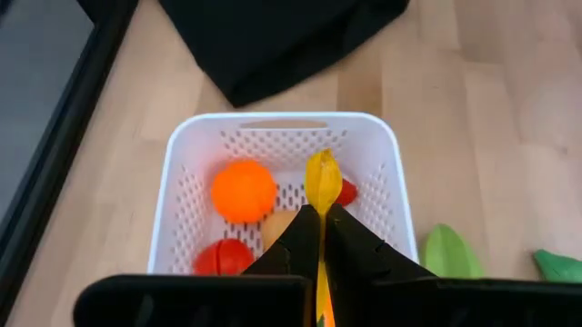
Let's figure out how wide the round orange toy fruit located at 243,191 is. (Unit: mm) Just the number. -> 50
